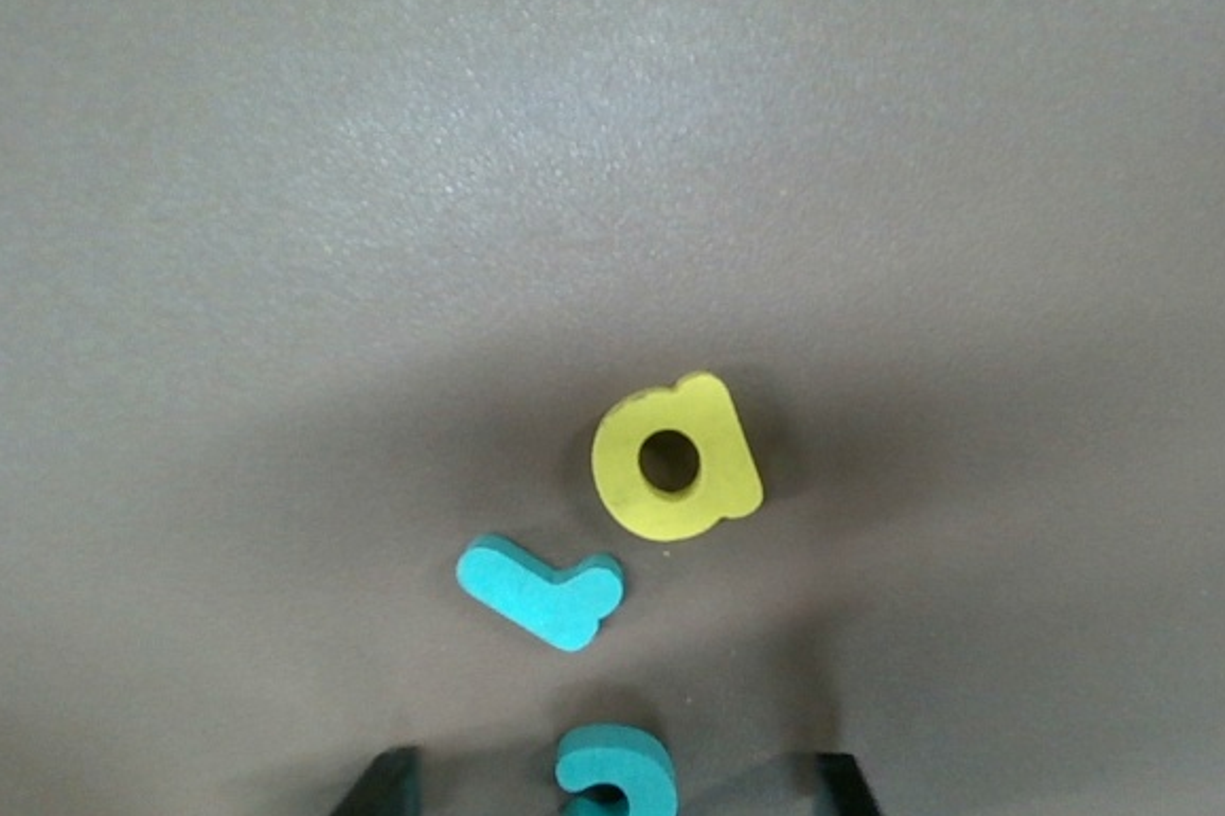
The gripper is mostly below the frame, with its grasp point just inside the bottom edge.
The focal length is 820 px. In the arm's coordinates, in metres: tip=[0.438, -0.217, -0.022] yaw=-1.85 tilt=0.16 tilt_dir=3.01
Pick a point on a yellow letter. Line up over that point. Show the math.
Yellow letter: pixel (696, 410)
Spot straight below the gripper: (616, 783)
Gap right in the picture ≈ 0.016 m
Gap up in the picture ≈ 0.078 m
Picture right, in the arm's axes = (cos(yaw), sin(yaw)) = (cos(-1.85), sin(-1.85)) = (-0.276, -0.961)
Picture up, in the arm's axes = (-sin(yaw), cos(yaw)) = (0.961, -0.276)
Move = gap right * picture right + gap up * picture up = 0.016 * (-0.276, -0.961) + 0.078 * (0.961, -0.276) = (0.071, -0.037) m
New position = tip + move = (0.438, -0.217) + (0.071, -0.037) = (0.509, -0.254) m
Length of the move = sqrt(0.071^2 + (-0.037)^2) = 0.080 m
Lined up to begin with (within 0.02 m)? 0.080 >= 0.02, so no
